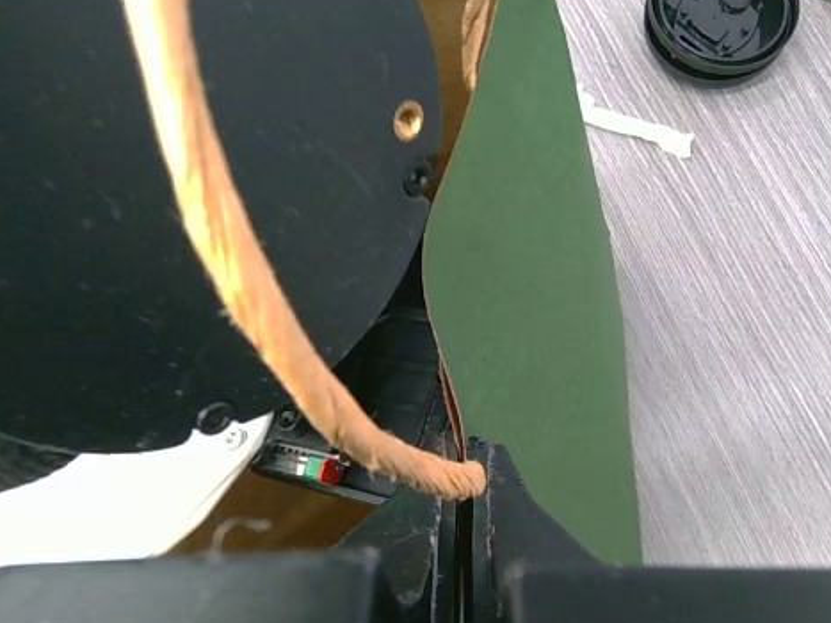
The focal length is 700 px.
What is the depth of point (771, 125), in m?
0.430
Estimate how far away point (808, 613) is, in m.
0.033
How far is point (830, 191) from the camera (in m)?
0.418
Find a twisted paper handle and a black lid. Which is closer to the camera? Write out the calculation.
Twisted paper handle: pixel (269, 305), depth ≈ 6.8 cm
Black lid: pixel (723, 9), depth ≈ 43.3 cm
Compare the depths: 6.8 < 43.3
Closer to the camera: twisted paper handle
